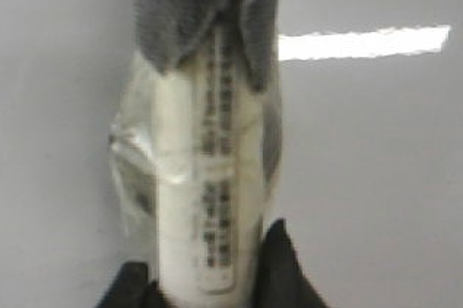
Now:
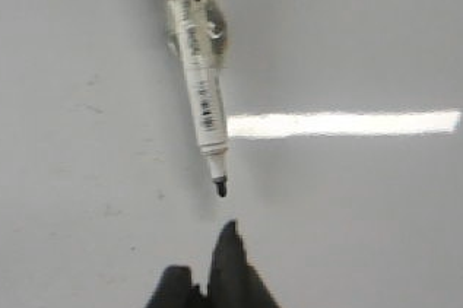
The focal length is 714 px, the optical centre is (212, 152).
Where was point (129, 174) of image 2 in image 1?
out of view
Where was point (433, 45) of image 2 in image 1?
out of view
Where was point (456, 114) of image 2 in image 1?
out of view
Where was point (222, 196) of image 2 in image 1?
out of view
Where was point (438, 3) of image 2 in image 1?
out of view
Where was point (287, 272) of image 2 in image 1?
out of view
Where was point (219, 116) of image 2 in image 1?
out of view
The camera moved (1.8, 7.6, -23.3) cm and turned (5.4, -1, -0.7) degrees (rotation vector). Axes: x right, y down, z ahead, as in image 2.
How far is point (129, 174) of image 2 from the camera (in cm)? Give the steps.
Same point in image 1: out of view, so can't triangulate
Depth by eye ≈ 35.5 cm
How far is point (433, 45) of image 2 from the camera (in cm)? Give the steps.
Same point in image 1: out of view, so can't triangulate
Depth by eye ≈ 36.0 cm
